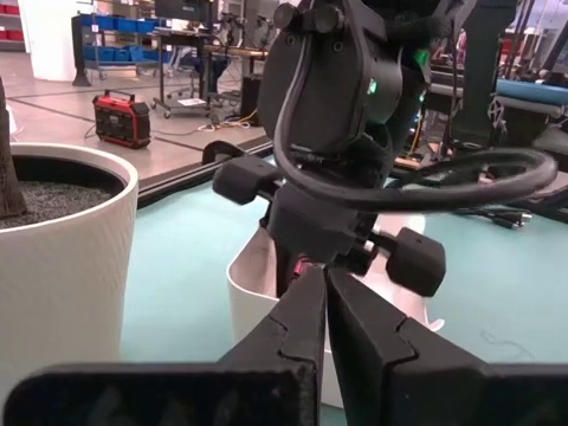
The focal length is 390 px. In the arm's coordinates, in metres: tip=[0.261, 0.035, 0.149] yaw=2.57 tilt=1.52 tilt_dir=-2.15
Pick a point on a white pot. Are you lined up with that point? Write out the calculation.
White pot: at (19, 288)
Where the gripper would land, going straight down: below the picture
Offset right in the picture ~ -0.122 m
Offset up in the picture ~ 0.045 m
Picture right, in the arm's axes = (cos(yaw), sin(yaw)) = (cos(2.57), sin(2.57)) = (-0.841, 0.541)
Picture up, in the arm's axes = (-sin(yaw), cos(yaw)) = (-0.541, -0.841)
Move = offset right * picture right + offset up * picture up = -0.122 * (-0.841, 0.541) + 0.045 * (-0.541, -0.841) = (0.078, -0.104) m
Goal = tip + move = (0.261, 0.035) + (0.078, -0.104) = (0.339, -0.069) m
Distance to move = sqrt(0.078**2 + (-0.104)**2) = 0.130 m
Lined up (within 0.02 m)? 0.130 >= 0.02, so no
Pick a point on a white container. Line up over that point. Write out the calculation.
White container: at (250, 271)
Where the gripper would land, going straight down: below the picture
Offset right in the picture ~ -0.028 m
Offset up in the picture ~ 0.177 m
Picture right, in the arm's axes = (cos(yaw), sin(yaw)) = (cos(2.57), sin(2.57)) = (-0.841, 0.541)
Picture up, in the arm's axes = (-sin(yaw), cos(yaw)) = (-0.541, -0.841)
Move = offset right * picture right + offset up * picture up = -0.028 * (-0.841, 0.541) + 0.177 * (-0.541, -0.841) = (-0.072, -0.164) m
Goal = tip + move = (0.261, 0.035) + (-0.072, -0.164) = (0.189, -0.129) m
Distance to move = sqrt((-0.072)**2 + (-0.164)**2) = 0.179 m
Lined up to begin with (within 0.02 m)? 0.179 >= 0.02, so no
